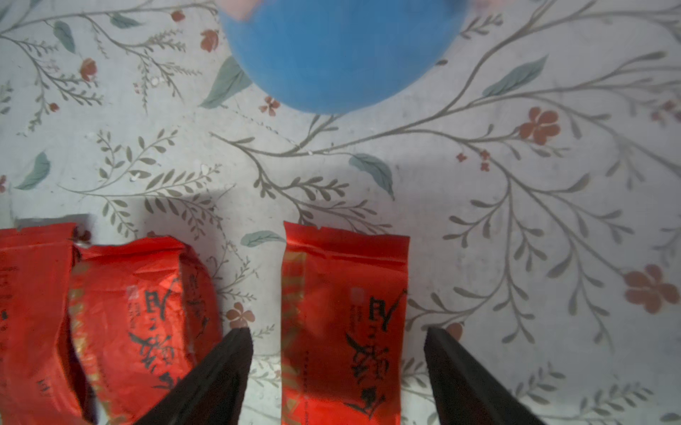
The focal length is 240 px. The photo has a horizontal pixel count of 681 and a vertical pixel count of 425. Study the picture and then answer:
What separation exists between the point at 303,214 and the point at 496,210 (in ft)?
0.29

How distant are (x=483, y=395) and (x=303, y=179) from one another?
0.324ft

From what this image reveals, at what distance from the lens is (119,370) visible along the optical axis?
4.06 inches

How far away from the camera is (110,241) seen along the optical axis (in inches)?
5.28

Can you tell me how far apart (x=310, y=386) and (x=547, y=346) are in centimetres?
10.3

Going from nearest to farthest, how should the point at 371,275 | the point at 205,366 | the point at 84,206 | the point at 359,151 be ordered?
the point at 205,366 → the point at 371,275 → the point at 359,151 → the point at 84,206

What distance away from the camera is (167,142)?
0.428ft

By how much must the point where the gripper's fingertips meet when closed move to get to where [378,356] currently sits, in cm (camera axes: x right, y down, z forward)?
(1.6, 0.5, 0.1)

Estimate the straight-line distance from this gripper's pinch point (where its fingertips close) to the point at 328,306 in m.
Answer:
0.01

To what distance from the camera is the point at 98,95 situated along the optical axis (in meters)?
0.14

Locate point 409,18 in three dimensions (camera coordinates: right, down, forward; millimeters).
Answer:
(19, -47, 63)

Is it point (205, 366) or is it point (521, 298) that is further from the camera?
point (521, 298)

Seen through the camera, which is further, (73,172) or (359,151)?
(73,172)

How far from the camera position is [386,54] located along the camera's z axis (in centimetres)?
6.9

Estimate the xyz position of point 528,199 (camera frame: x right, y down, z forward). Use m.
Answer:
(0.084, -0.004, 0.104)

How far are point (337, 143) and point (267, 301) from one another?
0.08 m

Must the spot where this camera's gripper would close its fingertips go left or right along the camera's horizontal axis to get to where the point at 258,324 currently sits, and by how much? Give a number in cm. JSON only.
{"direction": "left", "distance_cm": 4.1}

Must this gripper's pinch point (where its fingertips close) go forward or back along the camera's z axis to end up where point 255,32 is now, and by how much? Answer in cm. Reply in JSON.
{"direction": "back", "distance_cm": 2.9}

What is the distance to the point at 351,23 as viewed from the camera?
6.1 centimetres

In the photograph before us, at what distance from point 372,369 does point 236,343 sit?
0.05 metres

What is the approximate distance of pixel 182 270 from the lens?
101 millimetres

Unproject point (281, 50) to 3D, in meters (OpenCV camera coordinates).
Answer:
(-0.016, -0.042, 0.068)

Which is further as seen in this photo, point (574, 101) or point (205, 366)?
point (574, 101)

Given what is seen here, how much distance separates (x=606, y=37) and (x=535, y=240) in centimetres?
8.7

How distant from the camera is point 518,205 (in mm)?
105

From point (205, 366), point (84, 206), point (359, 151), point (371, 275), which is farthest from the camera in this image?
point (84, 206)

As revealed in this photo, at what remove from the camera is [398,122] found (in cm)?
11.3
